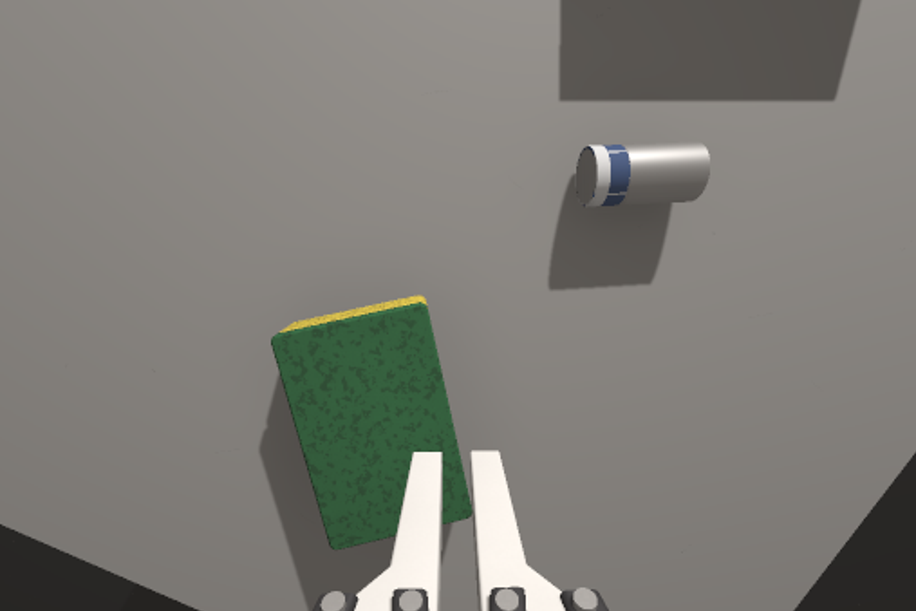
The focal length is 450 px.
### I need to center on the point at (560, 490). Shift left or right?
right

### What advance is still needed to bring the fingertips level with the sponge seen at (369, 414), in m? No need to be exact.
approx. 0.05 m

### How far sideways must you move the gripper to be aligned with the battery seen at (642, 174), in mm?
right by 79 mm

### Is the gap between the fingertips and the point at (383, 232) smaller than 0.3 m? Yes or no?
yes

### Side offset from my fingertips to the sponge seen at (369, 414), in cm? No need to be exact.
left by 4 cm

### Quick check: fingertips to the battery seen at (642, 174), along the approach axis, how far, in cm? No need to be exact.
approx. 9 cm

